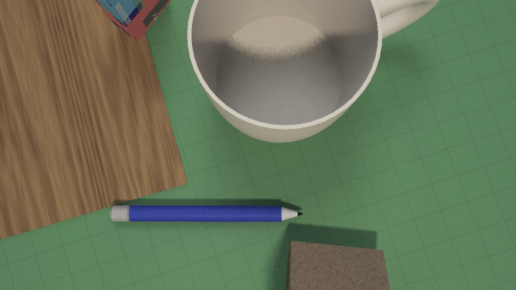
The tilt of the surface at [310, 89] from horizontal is 0°.
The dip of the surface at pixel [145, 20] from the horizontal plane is 90°.
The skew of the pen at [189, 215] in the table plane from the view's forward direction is 86°.
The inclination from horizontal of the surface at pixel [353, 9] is 89°.
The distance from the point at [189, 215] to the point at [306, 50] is 9.9 cm.
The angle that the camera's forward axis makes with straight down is 7°.
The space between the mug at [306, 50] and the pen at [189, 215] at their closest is 3.0 cm.
